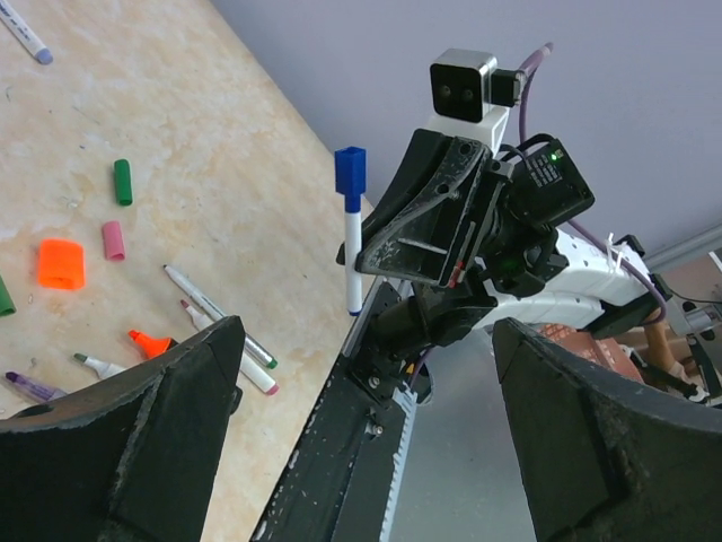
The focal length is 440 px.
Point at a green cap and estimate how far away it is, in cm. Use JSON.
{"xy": [124, 191], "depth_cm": 36.3}
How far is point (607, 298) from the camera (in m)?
0.536
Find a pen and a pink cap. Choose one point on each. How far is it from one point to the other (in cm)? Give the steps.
Pen: pixel (256, 350), depth ≈ 39.6 cm
Pink cap: pixel (111, 228), depth ≈ 33.9 cm
Offset in the image plane ≈ 14.4 cm
Depth offset = 39.6 - 33.9 = 5.7 cm
Distance = √(offset in the image plane² + depth offset²) = √(14.4² + 5.7²) = 15.5 cm
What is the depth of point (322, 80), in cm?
73.3
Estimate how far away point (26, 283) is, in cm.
28.1
